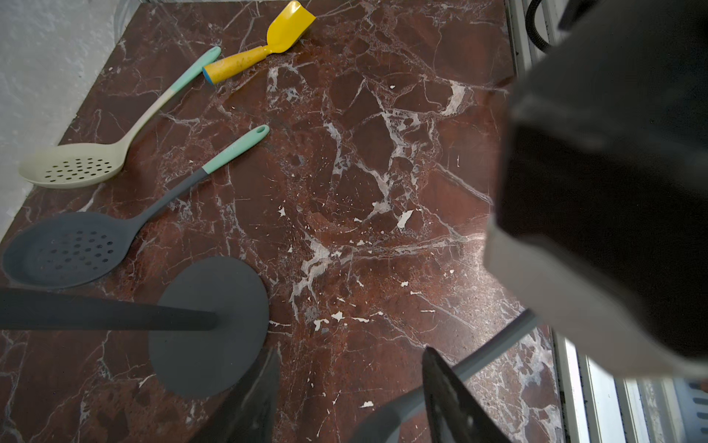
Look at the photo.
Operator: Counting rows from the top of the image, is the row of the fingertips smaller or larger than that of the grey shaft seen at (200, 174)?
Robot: The row number is larger for the fingertips.
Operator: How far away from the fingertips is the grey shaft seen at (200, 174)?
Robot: My estimate: 34.1 centimetres.
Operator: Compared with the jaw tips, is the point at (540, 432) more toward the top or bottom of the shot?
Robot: The point at (540, 432) is closer to the bottom edge than the jaw tips.
